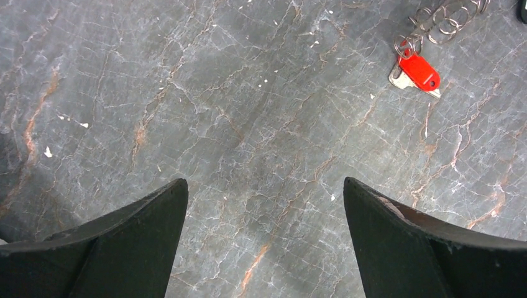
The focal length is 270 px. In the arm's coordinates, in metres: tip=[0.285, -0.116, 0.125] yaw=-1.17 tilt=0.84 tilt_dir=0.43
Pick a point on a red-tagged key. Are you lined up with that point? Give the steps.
Red-tagged key: at (417, 69)
Spot straight below the gripper: (269, 164)
Error right in the picture ≈ 0.141 m
Error up in the picture ≈ 0.089 m
Picture right, in the arm's axes = (cos(yaw), sin(yaw)) = (cos(-1.17), sin(-1.17)) = (0.390, -0.921)
Picture up, in the arm's axes = (-sin(yaw), cos(yaw)) = (0.921, 0.390)
Move = error right · picture right + error up · picture up = 0.141 · (0.390, -0.921) + 0.089 · (0.921, 0.390) = (0.137, -0.095) m
New position = tip + move = (0.285, -0.116) + (0.137, -0.095) = (0.422, -0.211) m
Length of the move = √(0.137² + (-0.095)²) = 0.167 m
Lined up (within 0.02 m)? 0.167 ≥ 0.02, so no
